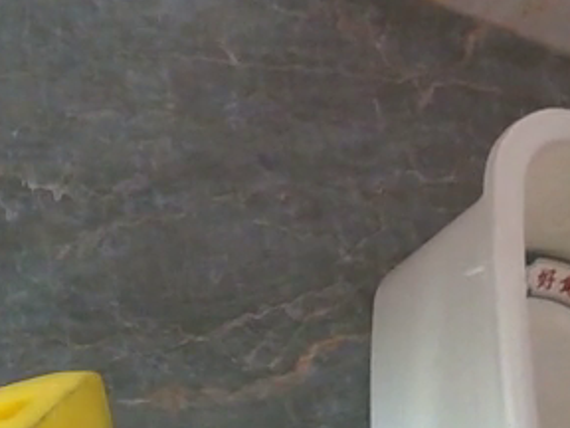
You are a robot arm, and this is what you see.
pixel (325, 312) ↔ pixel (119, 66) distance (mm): 188
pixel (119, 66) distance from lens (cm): 46.7
